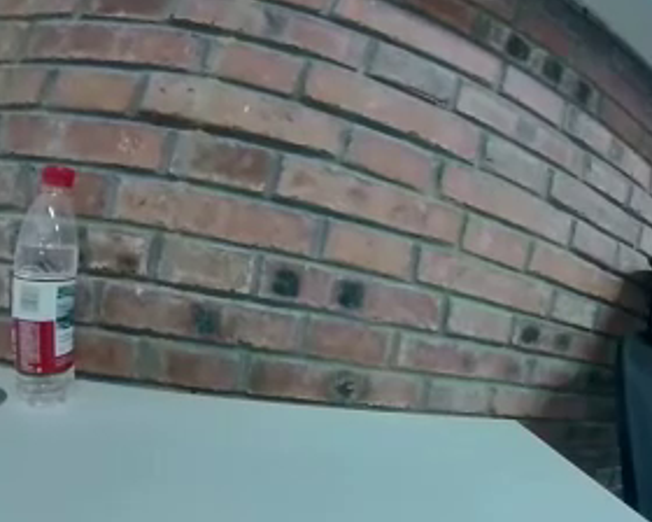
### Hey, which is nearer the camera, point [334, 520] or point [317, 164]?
Point [334, 520]

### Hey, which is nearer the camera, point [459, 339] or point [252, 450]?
Point [252, 450]

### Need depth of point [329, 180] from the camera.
0.441 m

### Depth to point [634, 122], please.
0.490 m

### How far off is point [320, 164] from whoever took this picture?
0.440 m

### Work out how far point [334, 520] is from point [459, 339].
0.319 m

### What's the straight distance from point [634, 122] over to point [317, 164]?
0.561 m

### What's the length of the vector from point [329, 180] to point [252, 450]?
0.309 m

